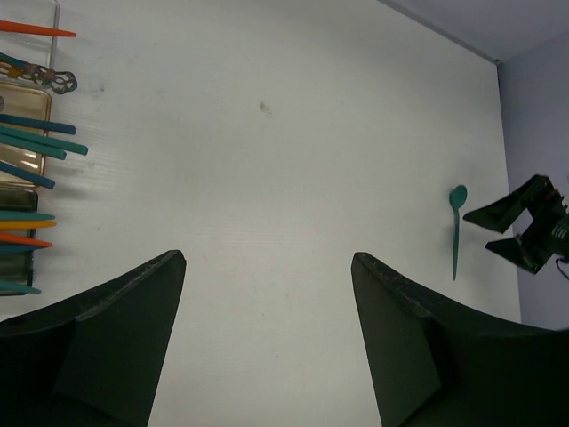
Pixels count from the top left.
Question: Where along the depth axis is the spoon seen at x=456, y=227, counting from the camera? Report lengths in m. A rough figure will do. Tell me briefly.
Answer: Around 0.64 metres.

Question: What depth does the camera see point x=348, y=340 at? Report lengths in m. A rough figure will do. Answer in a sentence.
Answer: I'd estimate 0.48 metres.

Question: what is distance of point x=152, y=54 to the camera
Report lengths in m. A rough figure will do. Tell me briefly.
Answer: 0.39 metres from the camera.

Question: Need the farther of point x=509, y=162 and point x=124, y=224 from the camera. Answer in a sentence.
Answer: Point x=509, y=162, it's more distant.

